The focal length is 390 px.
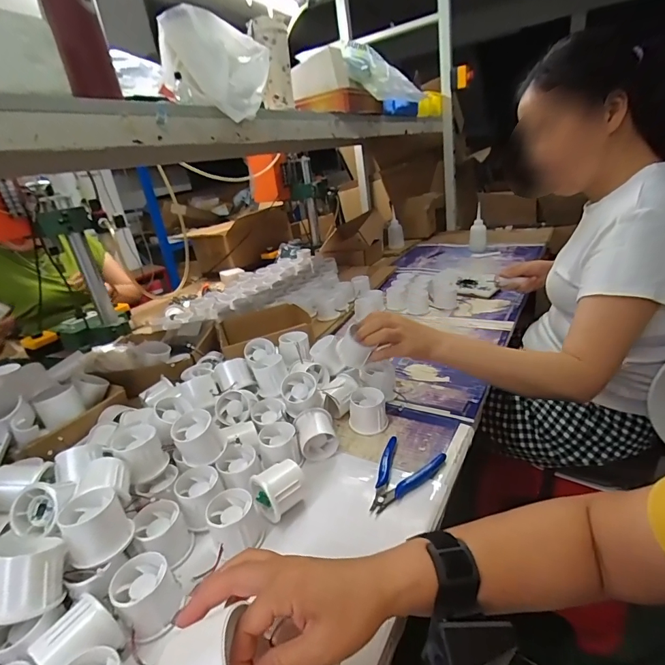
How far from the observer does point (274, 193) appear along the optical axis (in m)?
1.569

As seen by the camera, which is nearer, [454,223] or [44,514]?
[44,514]

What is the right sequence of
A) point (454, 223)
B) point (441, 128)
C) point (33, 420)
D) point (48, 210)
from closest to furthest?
point (33, 420)
point (48, 210)
point (441, 128)
point (454, 223)

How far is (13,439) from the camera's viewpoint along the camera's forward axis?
1.898ft

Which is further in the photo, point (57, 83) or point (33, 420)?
point (33, 420)

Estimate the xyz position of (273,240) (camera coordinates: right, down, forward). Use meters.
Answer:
(-0.273, -0.425, 1.823)

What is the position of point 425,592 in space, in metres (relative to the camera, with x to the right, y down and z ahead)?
(0.068, 0.190, 0.287)

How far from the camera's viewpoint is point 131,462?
0.464m

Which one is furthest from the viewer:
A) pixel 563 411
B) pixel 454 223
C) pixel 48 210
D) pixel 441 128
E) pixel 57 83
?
pixel 454 223

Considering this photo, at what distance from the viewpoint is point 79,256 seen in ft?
3.352

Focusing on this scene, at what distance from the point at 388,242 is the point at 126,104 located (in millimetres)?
1214

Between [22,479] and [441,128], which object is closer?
[22,479]

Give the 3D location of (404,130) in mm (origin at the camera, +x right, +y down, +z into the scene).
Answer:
(257, -721, 1404)

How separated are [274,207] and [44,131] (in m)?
1.280

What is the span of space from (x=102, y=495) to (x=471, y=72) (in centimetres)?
191.5

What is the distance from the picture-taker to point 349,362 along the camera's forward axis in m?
0.628

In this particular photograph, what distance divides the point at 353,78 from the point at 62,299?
1148 millimetres

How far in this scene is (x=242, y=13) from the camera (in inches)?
67.42

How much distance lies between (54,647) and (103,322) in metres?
0.920

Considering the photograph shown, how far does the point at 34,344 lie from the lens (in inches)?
42.64

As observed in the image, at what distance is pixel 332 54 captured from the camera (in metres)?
1.024

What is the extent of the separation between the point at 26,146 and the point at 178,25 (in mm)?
356

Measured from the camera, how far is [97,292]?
3.505 feet
